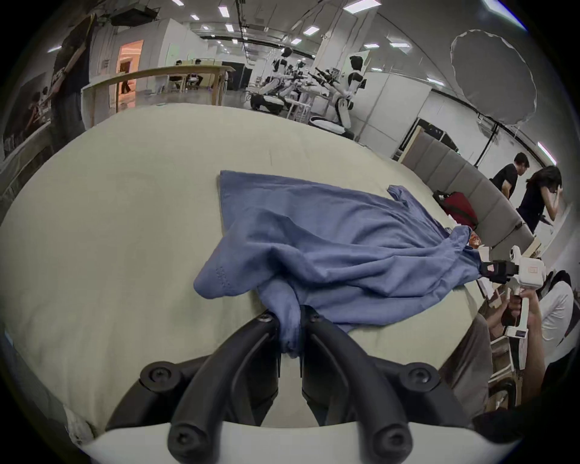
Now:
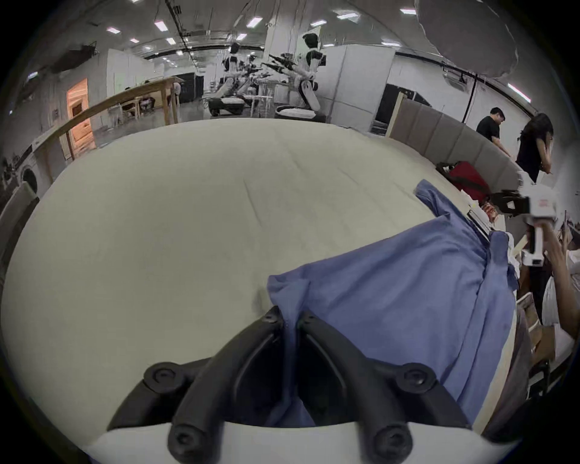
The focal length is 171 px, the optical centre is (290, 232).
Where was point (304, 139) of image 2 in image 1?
[319, 141]
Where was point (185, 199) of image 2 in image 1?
[234, 146]
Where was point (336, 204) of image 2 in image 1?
[319, 172]
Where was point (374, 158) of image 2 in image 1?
[369, 166]
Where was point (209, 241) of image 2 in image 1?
[245, 162]
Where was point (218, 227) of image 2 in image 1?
[250, 160]
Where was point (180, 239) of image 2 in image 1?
[229, 158]
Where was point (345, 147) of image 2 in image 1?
[348, 154]
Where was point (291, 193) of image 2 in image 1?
[294, 160]
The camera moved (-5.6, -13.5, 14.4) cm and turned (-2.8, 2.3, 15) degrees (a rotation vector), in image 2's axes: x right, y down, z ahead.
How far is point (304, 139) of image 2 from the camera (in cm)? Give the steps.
Match in image 1: (319, 141)
Lens distortion: too large to triangulate
Depth: about 47.7 cm
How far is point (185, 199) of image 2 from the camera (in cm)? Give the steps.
Match in image 1: (234, 146)
Lens distortion: too large to triangulate
Depth: about 20.5 cm
